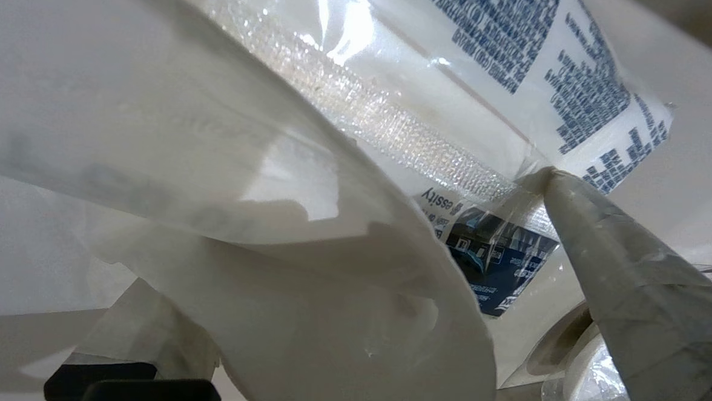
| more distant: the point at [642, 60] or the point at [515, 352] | The point at [515, 352] |
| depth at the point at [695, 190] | 22.2 centimetres |
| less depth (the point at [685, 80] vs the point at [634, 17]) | The point at [634, 17] |
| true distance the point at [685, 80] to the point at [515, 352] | 17.5 centimetres |
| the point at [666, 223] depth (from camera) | 23.0 centimetres |
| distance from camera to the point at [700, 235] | 25.7 centimetres |
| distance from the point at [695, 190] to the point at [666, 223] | 2.4 centimetres |
